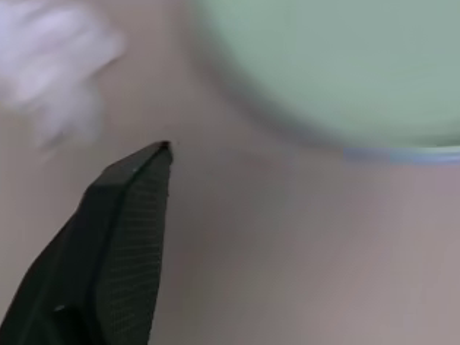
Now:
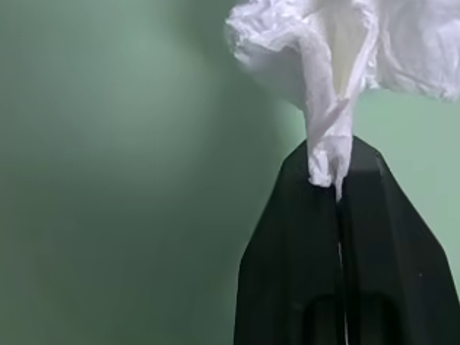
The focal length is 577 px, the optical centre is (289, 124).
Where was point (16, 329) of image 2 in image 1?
[258, 130]
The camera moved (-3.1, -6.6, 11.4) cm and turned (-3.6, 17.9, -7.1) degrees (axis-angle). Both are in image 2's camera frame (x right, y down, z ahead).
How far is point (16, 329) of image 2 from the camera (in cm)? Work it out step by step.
In image 1: (258, 130)
Lens distortion: small
With the camera's turn undone = (258, 130) rotated by (3.6, -17.9, 7.1) degrees = (70, 77)
Disparity in y = 77 - 329 = -252 px
Pixels from centre = 77 - 124 = -47 px
Depth = (focal length * move down - pixels from centre * move ahead) / disparity = (577 * (-6.6) - (-47) * 11.4) / (-252) = (-3808.2 - (-535.8)) / (-252) = -3272.4 / (-252) = 13.0 cm
